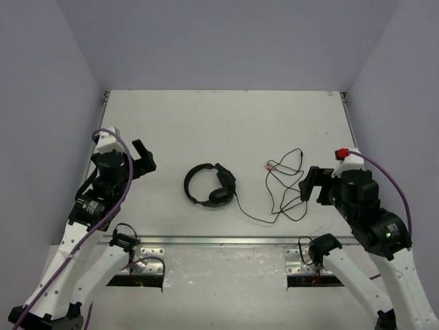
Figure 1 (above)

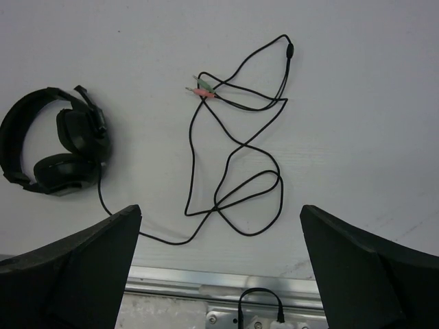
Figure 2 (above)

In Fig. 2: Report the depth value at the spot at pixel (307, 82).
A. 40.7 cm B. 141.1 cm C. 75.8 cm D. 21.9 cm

A

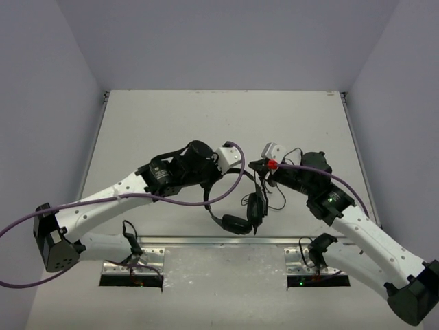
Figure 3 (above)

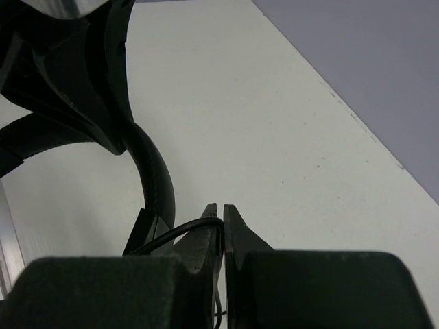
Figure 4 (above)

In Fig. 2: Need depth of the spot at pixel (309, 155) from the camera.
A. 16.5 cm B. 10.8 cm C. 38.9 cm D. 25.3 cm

C

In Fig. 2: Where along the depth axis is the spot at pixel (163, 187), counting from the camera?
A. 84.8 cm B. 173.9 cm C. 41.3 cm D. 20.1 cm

C

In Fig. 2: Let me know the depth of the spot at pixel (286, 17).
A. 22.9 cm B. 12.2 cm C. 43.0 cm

C

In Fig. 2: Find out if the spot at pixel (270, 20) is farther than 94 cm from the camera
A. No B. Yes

A

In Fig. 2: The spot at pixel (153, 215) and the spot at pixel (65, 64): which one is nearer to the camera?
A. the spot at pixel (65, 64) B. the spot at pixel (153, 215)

B

